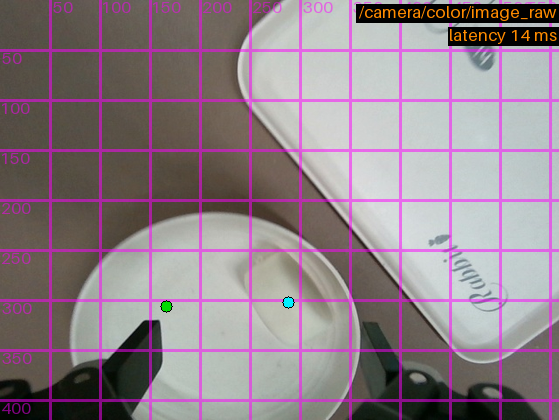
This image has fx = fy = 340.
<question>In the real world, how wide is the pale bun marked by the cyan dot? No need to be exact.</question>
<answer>4 cm</answer>
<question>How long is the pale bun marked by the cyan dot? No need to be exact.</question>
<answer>6 cm</answer>
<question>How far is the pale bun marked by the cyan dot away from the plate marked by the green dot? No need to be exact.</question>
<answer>9 cm</answer>
